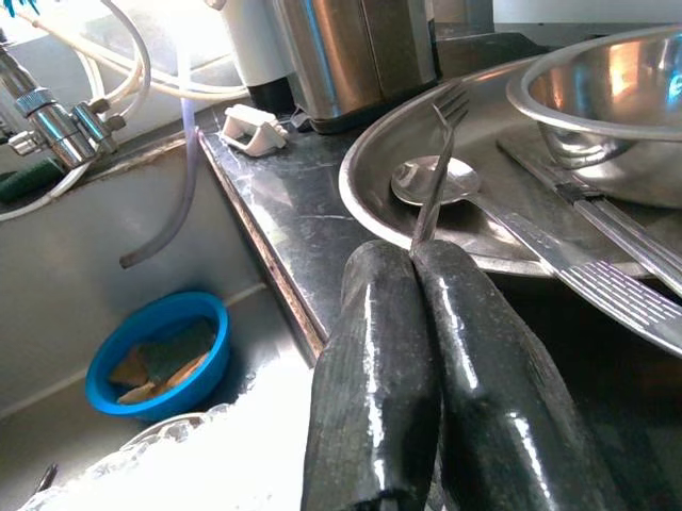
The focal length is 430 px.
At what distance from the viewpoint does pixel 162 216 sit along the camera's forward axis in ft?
1.565

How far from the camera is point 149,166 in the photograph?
0.453 m

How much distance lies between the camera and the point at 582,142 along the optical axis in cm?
14.8

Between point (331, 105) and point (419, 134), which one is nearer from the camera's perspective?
point (419, 134)

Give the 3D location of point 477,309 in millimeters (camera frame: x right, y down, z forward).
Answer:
(21, 9, 65)

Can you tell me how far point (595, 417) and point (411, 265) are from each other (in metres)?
0.073

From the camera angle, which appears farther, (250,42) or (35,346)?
(35,346)

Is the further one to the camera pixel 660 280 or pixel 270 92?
pixel 270 92

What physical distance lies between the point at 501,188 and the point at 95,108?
11.03 inches

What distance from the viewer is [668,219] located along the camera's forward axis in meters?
0.148

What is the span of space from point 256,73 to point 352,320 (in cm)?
37.3

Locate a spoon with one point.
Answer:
(432, 181)

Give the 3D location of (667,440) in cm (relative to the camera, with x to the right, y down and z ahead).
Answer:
(8.0, 4.7, 10.4)

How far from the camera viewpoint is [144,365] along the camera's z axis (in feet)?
1.539

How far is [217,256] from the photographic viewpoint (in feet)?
1.719

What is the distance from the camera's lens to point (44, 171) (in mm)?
415

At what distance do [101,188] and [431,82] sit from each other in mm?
346

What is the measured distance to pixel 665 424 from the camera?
107mm
